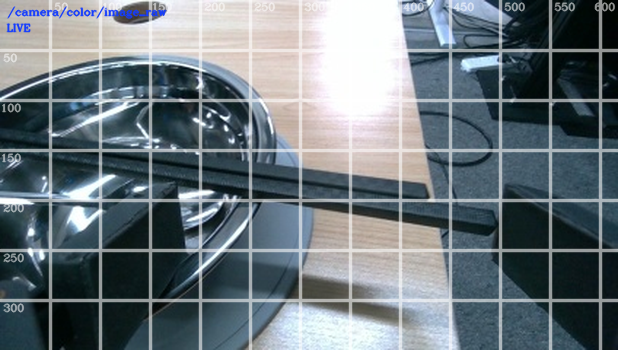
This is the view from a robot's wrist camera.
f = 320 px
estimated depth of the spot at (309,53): 25cm
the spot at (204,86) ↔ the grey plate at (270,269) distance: 9cm
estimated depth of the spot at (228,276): 13cm
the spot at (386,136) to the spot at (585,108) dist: 142cm
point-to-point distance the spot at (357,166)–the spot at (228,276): 9cm
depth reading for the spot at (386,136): 19cm
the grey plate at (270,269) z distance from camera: 14cm
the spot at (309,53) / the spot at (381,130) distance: 10cm
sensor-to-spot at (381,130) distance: 20cm
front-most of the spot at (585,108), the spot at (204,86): The spot at (204,86)
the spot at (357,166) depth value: 18cm
